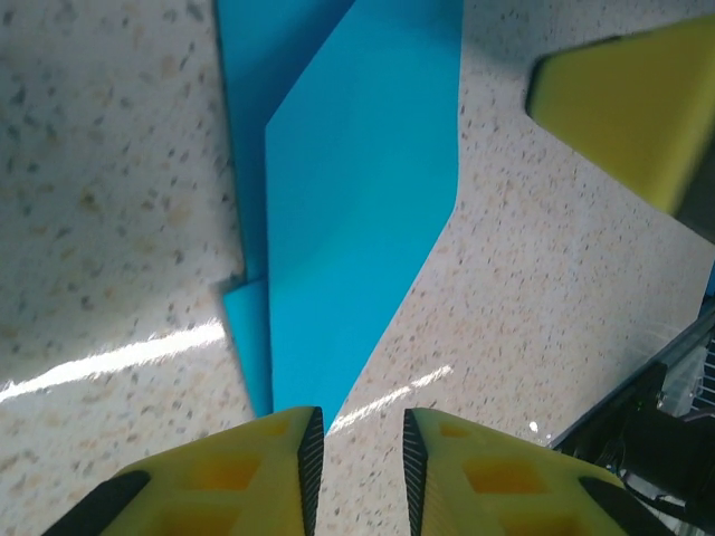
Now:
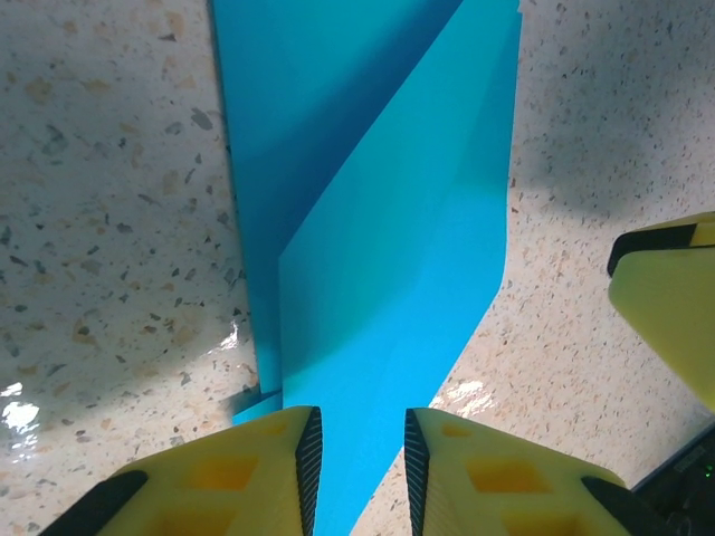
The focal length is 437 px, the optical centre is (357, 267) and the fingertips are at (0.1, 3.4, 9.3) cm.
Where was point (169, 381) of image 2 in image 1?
[164, 259]
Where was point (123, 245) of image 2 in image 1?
[125, 119]
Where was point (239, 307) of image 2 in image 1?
[227, 194]
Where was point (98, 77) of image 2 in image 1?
out of view
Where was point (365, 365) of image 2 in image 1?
[338, 264]
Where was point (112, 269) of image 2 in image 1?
[115, 141]
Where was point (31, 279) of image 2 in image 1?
[43, 141]
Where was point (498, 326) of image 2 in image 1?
[454, 245]
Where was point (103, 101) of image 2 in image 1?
out of view
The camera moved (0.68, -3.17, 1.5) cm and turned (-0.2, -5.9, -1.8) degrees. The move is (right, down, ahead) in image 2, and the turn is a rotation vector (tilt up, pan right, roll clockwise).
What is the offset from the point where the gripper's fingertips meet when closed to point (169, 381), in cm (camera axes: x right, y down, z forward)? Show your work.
Same point in image 1: (164, 259)
Lens distortion: small
Without the rotation = (164, 259) rotated by (0.2, 5.9, 1.8) degrees = (216, 253)
Parallax in y = 253 - 381 = -128 px
Pixels from centre = 253 - 267 = -14 px
Depth = (focal length * move down - pixels from centre * move ahead) / parallax = (437 * (-3.17) - (-14) * 1.5) / (-128) = (-1385.29 - (-21)) / (-128) = -1364.29 / (-128) = 10.7 cm
Right of the camera = (x - centre x) * depth / focal length = (169 - 357) * 10.7 / 437 = -4.6 cm
Down from the camera = (y - centre y) * depth / focal length = (381 - 267) * 10.7 / 437 = 2.8 cm
Offset = (right, down, depth) - fingertips = (-4.6, 2.8, 10.7) - (0.1, 3.4, 9.3) = (-4.7, -0.6, 1.4) cm
Between the fingers? maybe
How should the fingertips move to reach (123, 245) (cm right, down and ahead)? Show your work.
Same point in image 1: (125, 119)
Lens distortion: small
Without the rotation = (125, 119) rotated by (0.2, 5.9, 1.8) degrees = (184, 118)
Parallax in y = 118 - 245 = -127 px
Pixels from centre = 118 - 267 = -149 px
Depth = (focal length * move down - pixels from centre * move ahead) / parallax = (437 * (-3.17) - (-149) * 1.5) / (-127) = (-1385.29 - (-223.5)) / (-127) = -1161.79 / (-127) = 9.1 cm
Right of the camera = (x - centre x) * depth / focal length = (123 - 357) * 9.1 / 437 = -4.9 cm
Down from the camera = (y - centre y) * depth / focal length = (245 - 267) * 9.1 / 437 = -0.5 cm
Offset = (right, down, depth) - fingertips = (-4.9, -0.5, 9.1) - (0.1, 3.4, 9.3) = (-5.0, -3.9, -0.2) cm
Between the fingers? no
